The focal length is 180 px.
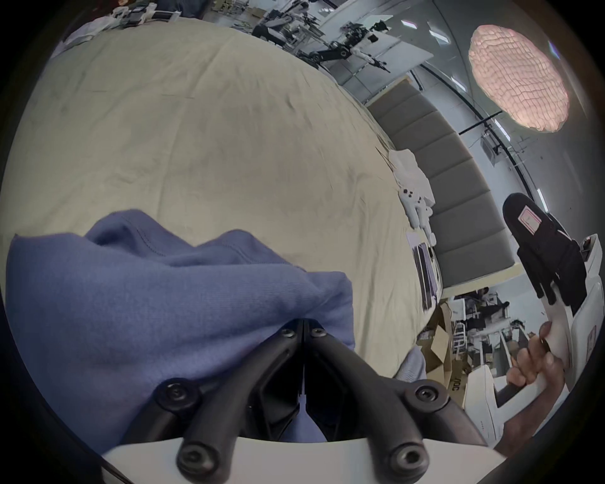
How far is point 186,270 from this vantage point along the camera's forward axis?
88mm

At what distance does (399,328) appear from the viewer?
23.6cm

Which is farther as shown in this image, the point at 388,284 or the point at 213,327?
the point at 388,284

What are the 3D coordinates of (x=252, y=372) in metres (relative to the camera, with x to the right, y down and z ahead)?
(-0.020, 0.051, 0.056)

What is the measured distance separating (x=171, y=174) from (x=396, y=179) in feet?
2.02

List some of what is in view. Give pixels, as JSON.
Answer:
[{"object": "bunched shirt", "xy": [138, 305]}, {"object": "grey headboard", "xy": [458, 196]}]

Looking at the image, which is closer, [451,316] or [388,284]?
[388,284]

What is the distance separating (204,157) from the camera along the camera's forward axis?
12.7 centimetres

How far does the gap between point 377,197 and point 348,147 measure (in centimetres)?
12.5

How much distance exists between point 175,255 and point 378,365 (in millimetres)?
244

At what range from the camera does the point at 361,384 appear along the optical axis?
4.9cm

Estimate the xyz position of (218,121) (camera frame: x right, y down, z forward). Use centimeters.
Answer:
(-8.9, -12.8, 14.7)

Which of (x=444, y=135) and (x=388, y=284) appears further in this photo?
(x=444, y=135)

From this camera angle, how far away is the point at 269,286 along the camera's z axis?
107mm

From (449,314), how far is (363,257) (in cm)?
183.6

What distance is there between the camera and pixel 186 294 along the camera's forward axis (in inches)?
3.20

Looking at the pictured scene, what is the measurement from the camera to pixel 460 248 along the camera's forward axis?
1.780 ft

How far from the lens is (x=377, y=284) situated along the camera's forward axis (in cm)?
23.1
